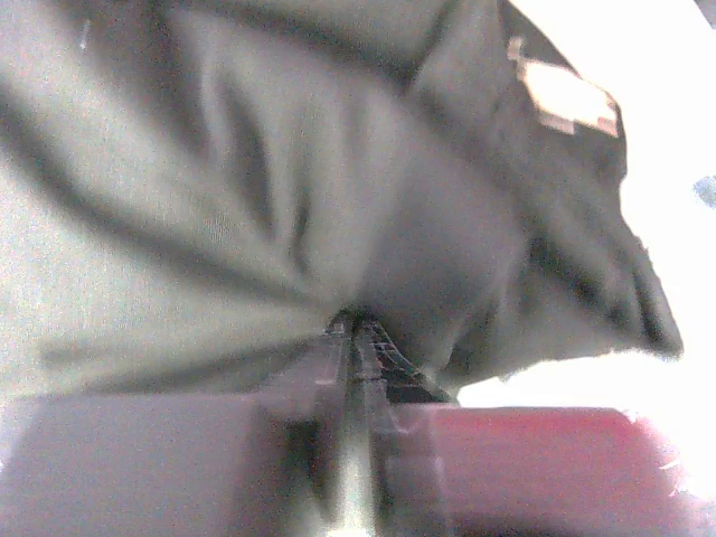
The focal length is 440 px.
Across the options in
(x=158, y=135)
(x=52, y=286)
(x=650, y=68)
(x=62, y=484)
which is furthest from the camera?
(x=52, y=286)

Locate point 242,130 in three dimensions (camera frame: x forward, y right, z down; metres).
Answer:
(0.150, -0.041, -0.049)

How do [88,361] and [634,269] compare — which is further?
[88,361]

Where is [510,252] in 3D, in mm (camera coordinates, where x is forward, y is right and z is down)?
(156, 54, -7)

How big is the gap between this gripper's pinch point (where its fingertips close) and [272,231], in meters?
0.046

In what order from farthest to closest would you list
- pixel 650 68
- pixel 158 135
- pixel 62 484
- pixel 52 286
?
pixel 52 286 > pixel 158 135 > pixel 650 68 > pixel 62 484

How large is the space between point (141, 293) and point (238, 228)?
50 millimetres

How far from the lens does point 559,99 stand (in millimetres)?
139

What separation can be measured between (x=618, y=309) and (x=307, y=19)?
5.95 inches

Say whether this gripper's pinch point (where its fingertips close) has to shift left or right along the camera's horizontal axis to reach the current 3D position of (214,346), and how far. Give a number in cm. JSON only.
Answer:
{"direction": "left", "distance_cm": 5.7}

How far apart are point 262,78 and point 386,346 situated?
9.8 centimetres

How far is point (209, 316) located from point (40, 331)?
0.250 feet

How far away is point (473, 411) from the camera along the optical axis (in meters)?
0.034

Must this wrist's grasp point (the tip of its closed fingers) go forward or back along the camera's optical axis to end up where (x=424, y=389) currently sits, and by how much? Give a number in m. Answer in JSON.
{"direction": "back", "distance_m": 0.064}

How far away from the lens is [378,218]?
0.505 feet

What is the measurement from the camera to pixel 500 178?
15.1 centimetres

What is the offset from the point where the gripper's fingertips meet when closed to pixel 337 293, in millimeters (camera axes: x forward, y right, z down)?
(16, -7, -11)

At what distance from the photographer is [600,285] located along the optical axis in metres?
0.160

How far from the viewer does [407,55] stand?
141 millimetres

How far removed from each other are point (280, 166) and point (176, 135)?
37mm

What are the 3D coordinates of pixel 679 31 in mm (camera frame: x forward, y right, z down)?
(119, 88, -67)

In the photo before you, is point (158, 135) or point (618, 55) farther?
point (158, 135)

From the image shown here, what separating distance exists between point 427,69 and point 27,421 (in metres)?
0.142

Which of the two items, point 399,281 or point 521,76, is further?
point 399,281

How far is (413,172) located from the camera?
0.149 metres

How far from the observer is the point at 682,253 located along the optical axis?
14.8 centimetres

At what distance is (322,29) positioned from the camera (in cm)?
14.0
